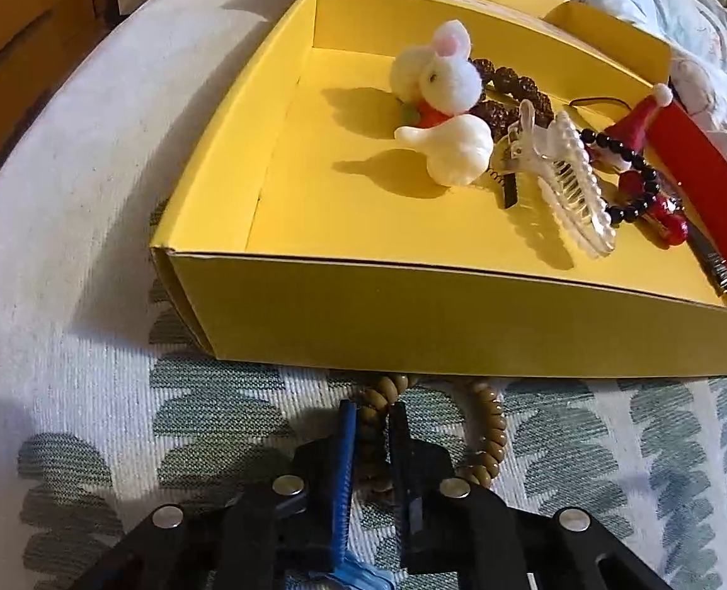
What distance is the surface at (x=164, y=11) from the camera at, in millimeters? 260 mm.
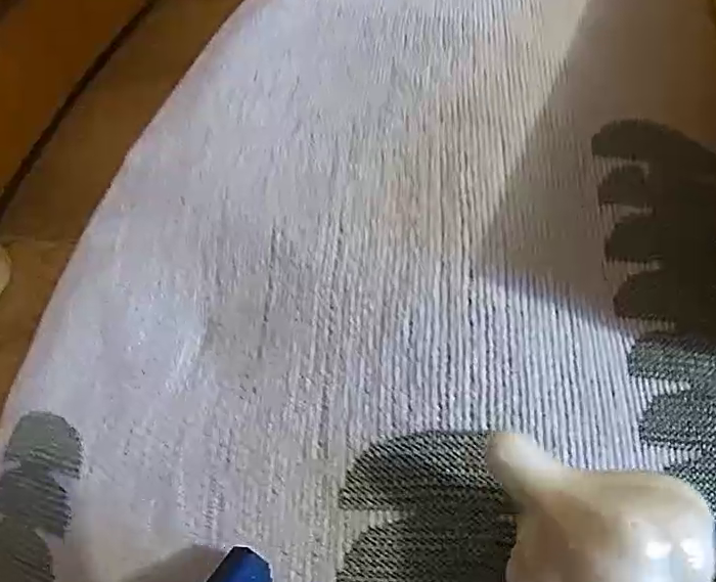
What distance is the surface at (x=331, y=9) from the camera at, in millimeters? 235 mm.
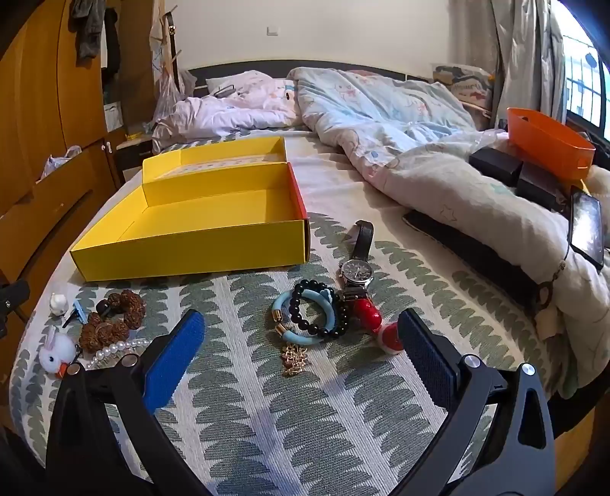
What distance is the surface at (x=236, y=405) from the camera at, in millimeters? 152 mm.
